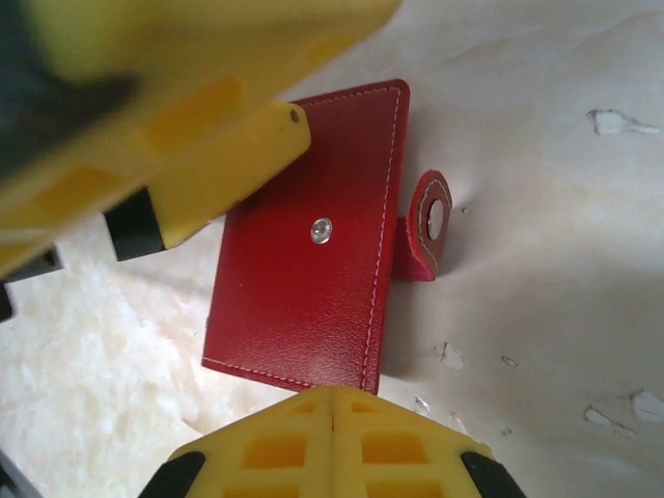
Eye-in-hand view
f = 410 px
1. Depth reading at the spot at (x=598, y=29)? Answer in cm. Number only.
11.3
2. Estimate how far from the lens the spot at (x=482, y=60) is. Answer in cm. Number only.
13.1
3. What depth does the camera see the spot at (x=411, y=333) at? Answer in cm. Number only.
13.0
